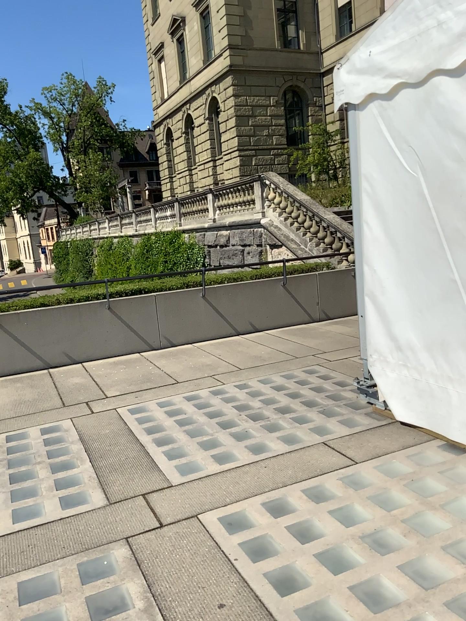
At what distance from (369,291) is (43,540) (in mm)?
2767

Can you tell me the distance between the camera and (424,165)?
333 centimetres

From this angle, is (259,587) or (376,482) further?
(376,482)

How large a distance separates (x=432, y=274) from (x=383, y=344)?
0.75 metres

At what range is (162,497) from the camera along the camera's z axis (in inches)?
122

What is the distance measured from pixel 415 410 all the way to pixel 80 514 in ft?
7.80

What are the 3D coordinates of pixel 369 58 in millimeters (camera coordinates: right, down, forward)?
(966, -1731, 3629)

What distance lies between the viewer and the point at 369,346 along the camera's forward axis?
13.3 ft

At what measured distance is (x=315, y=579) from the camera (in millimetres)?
2271

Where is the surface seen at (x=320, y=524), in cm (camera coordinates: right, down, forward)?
(46, 114, 266)

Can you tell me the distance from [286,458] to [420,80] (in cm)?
262

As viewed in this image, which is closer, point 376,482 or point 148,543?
point 148,543

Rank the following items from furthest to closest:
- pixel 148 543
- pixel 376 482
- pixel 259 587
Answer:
pixel 376 482, pixel 148 543, pixel 259 587

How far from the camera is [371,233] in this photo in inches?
155

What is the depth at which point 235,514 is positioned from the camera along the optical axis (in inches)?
112

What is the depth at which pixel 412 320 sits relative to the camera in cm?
367

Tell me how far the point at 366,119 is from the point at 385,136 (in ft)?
0.79

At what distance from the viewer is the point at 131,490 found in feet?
10.6

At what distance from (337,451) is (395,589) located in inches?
54.1

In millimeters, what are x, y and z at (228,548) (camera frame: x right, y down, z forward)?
(-19, 1210, 2545)

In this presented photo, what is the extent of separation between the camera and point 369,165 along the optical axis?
384cm

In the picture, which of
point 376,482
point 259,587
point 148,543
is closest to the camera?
point 259,587
